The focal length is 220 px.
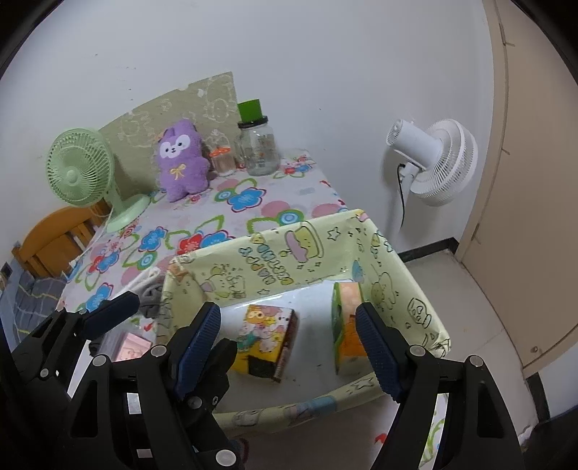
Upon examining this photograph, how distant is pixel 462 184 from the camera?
42.3cm

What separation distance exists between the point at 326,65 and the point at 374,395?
69.6 centimetres

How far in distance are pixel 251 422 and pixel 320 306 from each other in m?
0.159

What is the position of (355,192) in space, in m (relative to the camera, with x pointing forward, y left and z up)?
(0.763, -0.246, 0.198)

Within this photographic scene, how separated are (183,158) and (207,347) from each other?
1.712 feet

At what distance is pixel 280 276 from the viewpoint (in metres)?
0.230

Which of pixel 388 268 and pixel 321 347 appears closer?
pixel 388 268

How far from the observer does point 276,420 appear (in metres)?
0.090

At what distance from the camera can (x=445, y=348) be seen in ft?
0.327

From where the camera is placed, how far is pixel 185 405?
6.2 centimetres

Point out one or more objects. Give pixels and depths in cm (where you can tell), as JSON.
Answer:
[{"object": "pink pack", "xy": [132, 347], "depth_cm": 21.6}, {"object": "yellow cartoon tissue pack", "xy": [267, 336], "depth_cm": 19.5}, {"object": "green desk fan", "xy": [81, 168]}, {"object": "orange-green pack", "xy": [349, 325], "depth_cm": 15.7}, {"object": "white fan", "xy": [434, 163], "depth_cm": 49.4}, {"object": "pale yellow cartoon-print storage box", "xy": [275, 253], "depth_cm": 21.2}]

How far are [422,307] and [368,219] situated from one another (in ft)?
0.310

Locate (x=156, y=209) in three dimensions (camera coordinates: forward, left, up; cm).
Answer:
(50.9, 34.3, 10.0)

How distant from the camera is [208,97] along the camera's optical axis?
48.0 cm

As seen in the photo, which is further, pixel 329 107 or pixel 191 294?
pixel 329 107

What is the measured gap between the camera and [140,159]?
1.786ft

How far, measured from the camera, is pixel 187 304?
0.623 ft

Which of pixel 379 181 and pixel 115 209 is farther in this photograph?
pixel 379 181
